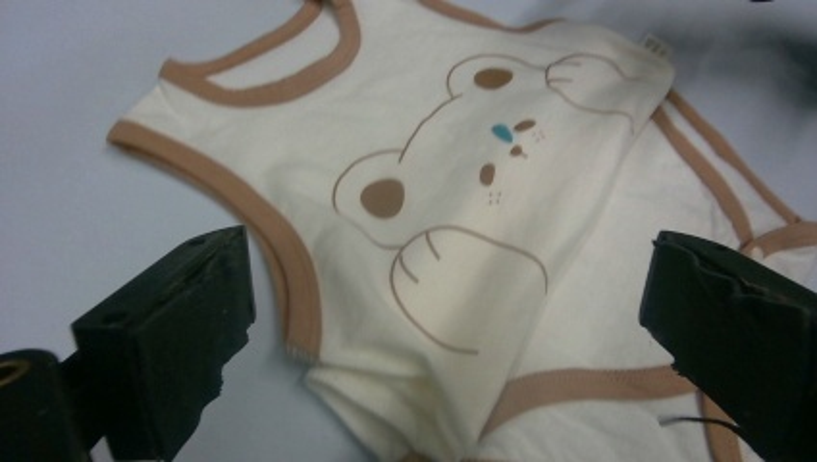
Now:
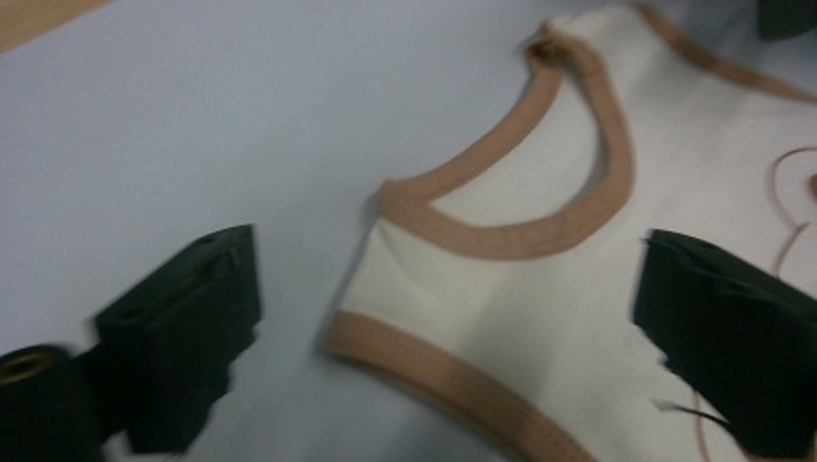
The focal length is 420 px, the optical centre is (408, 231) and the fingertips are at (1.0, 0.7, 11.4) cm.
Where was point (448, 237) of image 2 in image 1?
[208, 93]
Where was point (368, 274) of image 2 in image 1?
[146, 103]
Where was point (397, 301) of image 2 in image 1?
[162, 118]
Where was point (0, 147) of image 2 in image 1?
out of view
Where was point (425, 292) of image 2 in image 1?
[183, 117]
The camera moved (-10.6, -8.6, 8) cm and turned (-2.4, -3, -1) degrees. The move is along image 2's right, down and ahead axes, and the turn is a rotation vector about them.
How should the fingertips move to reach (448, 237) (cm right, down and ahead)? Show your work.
Same point in image 1: (208, 93)
Lens distortion: small
Corrected for the turn = (208, 93) rotated by (2.4, 3, 1) degrees = (234, 73)
Shift in x = 234 - 448 = -214 px
Pixels from centre = 234 - 408 = -174 px
Depth = (focal length * move right - pixels from centre * move ahead) / shift = (420 * (-10.6) - (-174) * 8) / (-214) = (-4452 - (-1392)) / (-214) = -3060 / (-214) = 14.3 cm
Right of the camera = (x - centre x) * depth / focal length = (448 - 408) * 14.3 / 420 = 1.4 cm
Down from the camera = (y - centre y) * depth / focal length = (237 - 231) * 14.3 / 420 = 0.2 cm
Offset = (right, down, depth) - fingertips = (1.4, 0.2, 14.3) - (1.0, 0.7, 11.4) = (0.4, -0.5, 2.9) cm
Is that point where the fingertips would close? no
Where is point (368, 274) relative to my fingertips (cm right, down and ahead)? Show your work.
Same point in image 1: (146, 103)
Lens distortion: small
Corrected for the turn = (146, 103) rotated by (2.4, 3, 1) degrees = (175, 83)
Shift in x = 175 - 368 = -193 px
Pixels from centre = 175 - 408 = -233 px
Depth = (focal length * move right - pixels from centre * move ahead) / shift = (420 * (-10.6) - (-233) * 8) / (-193) = (-4452 - (-1864)) / (-193) = -2588 / (-193) = 13.4 cm
Right of the camera = (x - centre x) * depth / focal length = (368 - 408) * 13.4 / 420 = -1.3 cm
Down from the camera = (y - centre y) * depth / focal length = (274 - 231) * 13.4 / 420 = 1.4 cm
Offset = (right, down, depth) - fingertips = (-1.3, 1.4, 13.4) - (1.0, 0.7, 11.4) = (-2.3, 0.7, 2.0) cm
Is that point where the fingertips would close? no
